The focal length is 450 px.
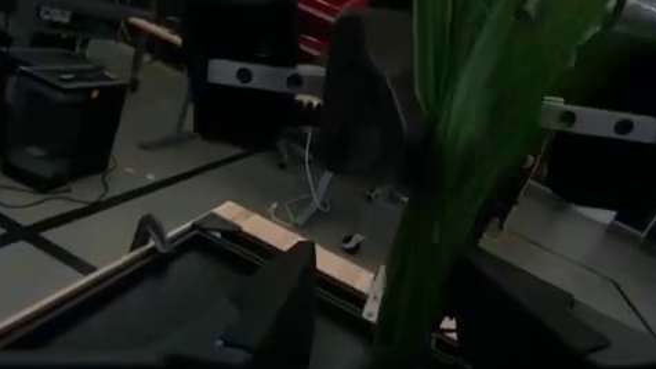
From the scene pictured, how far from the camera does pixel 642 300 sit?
154.90 inches

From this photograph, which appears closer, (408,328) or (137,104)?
(408,328)

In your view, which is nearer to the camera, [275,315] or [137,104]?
[275,315]

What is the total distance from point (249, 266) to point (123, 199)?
77.58 inches

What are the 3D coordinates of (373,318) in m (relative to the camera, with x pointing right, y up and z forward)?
(0.068, -0.198, 0.657)

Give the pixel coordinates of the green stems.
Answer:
[453,170]

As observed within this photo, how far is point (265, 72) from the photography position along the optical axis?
0.173 metres

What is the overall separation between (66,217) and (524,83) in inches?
92.94

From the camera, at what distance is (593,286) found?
3844 millimetres

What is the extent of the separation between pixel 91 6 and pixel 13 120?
1.513m

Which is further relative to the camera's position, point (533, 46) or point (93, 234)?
point (93, 234)

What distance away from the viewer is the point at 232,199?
287.6 cm

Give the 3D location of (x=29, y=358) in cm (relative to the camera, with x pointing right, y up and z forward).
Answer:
(-2.4, -1.4, 3.6)

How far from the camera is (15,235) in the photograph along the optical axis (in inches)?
73.28

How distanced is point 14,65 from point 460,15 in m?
2.519

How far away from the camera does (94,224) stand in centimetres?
212.9

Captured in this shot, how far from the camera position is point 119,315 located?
512mm

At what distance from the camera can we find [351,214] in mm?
3311
